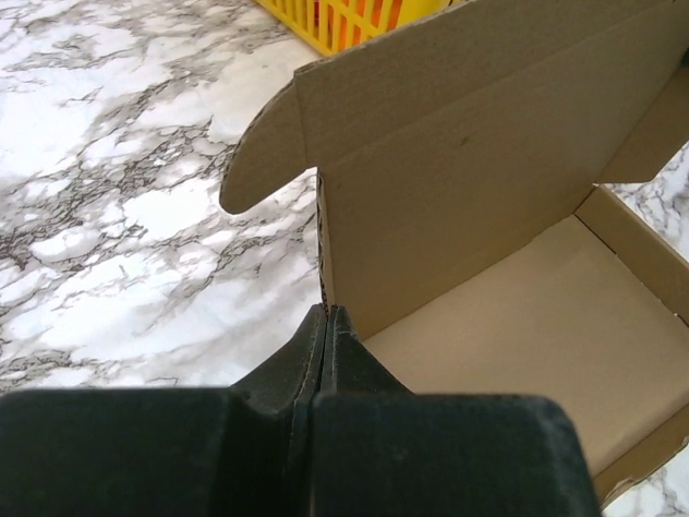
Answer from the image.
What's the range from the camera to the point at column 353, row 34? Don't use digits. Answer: three hundred twenty-two millimetres
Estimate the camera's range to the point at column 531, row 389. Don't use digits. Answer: two hundred forty-eight millimetres
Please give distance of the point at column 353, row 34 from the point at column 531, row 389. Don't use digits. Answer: two hundred seventy-seven millimetres
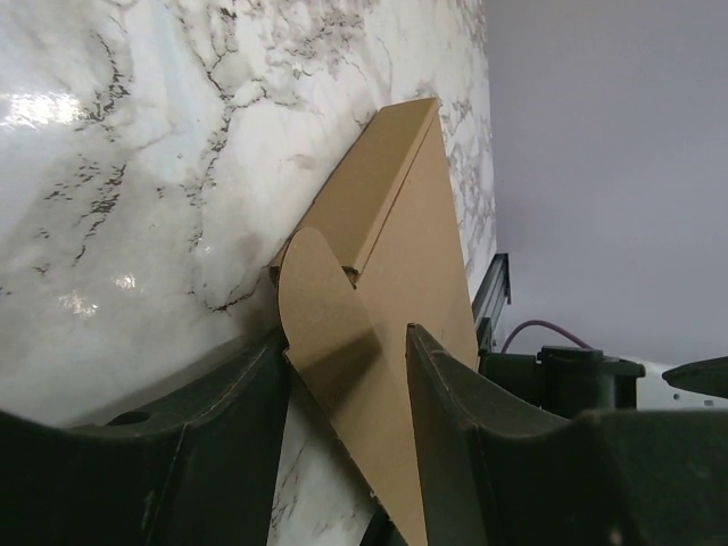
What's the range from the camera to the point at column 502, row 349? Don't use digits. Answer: seven hundred seventy-nine millimetres
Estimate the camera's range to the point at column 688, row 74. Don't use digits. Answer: five hundred sixty-two millimetres
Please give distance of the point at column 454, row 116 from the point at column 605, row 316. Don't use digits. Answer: four hundred seventy millimetres
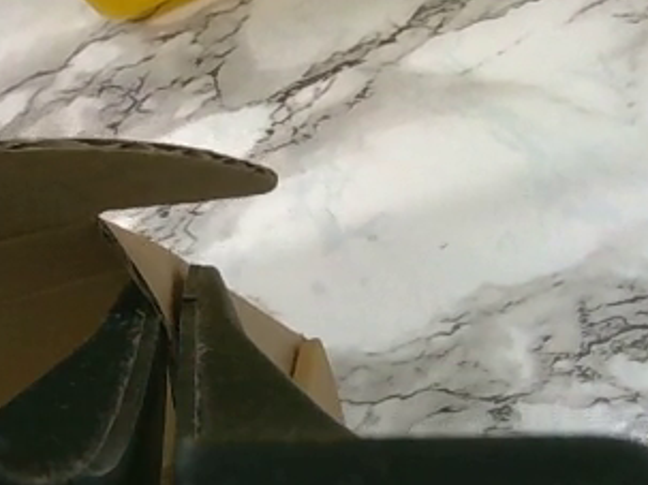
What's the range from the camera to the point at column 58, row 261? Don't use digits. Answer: one hundred forty-three millimetres
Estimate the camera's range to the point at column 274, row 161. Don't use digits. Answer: two hundred seventy-five millimetres
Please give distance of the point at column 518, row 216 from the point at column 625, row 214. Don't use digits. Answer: twenty-seven millimetres
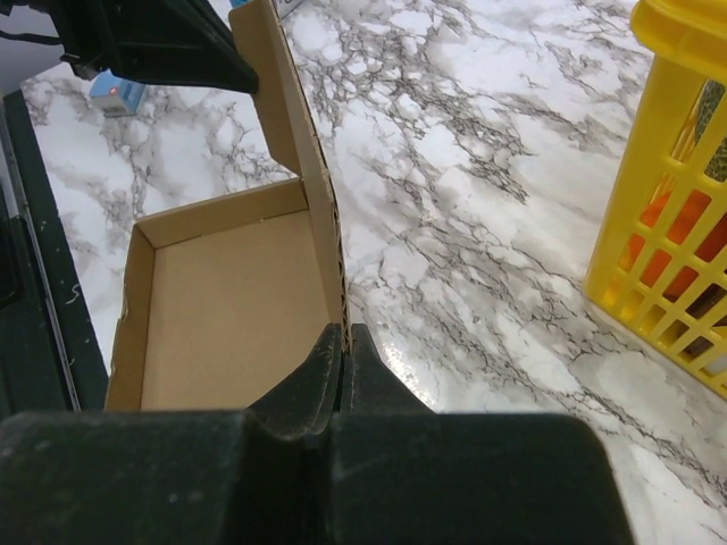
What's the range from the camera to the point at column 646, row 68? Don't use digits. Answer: four hundred forty-three millimetres
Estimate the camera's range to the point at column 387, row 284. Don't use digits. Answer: three hundred sixty-nine millimetres
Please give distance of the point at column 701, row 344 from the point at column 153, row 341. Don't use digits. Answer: three hundred fifty-four millimetres
